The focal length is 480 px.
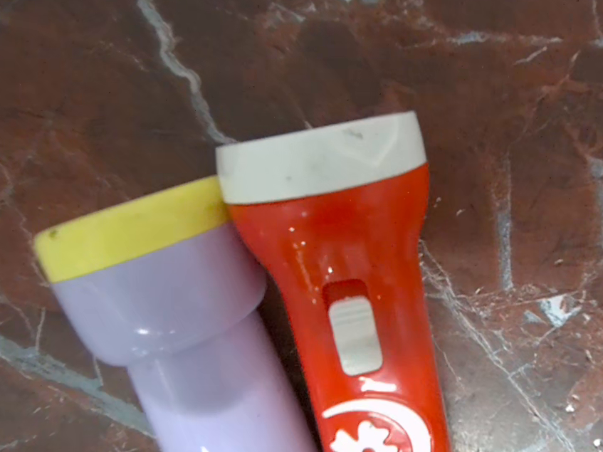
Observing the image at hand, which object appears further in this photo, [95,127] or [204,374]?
[95,127]

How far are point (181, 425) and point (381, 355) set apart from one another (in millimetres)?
53

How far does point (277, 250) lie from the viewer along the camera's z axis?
0.110 metres

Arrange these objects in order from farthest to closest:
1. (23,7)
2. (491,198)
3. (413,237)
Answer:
(23,7), (491,198), (413,237)

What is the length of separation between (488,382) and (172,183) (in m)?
0.113

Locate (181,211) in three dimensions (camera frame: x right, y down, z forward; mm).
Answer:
(-24, -2, 116)

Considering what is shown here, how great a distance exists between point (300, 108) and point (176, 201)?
0.048 m

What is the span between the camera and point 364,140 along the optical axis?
9.9 cm

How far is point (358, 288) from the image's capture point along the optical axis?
109 millimetres

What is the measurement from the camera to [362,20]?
0.138 metres

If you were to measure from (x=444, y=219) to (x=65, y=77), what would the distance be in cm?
11.3

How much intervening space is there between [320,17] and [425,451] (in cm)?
11.4

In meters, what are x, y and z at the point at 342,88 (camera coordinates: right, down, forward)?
(0.013, -0.036, 0.142)

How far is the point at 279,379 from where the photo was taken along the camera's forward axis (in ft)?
0.434

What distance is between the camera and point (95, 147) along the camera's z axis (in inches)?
6.33

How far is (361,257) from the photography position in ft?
0.350

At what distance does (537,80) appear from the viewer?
12.8 cm

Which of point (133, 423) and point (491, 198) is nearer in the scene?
point (491, 198)

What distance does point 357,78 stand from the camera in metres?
0.140

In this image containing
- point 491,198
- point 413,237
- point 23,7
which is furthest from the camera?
point 23,7

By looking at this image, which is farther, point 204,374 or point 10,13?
point 10,13

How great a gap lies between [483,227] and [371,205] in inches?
2.08

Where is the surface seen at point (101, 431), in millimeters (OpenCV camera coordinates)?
(-63, 65, 175)
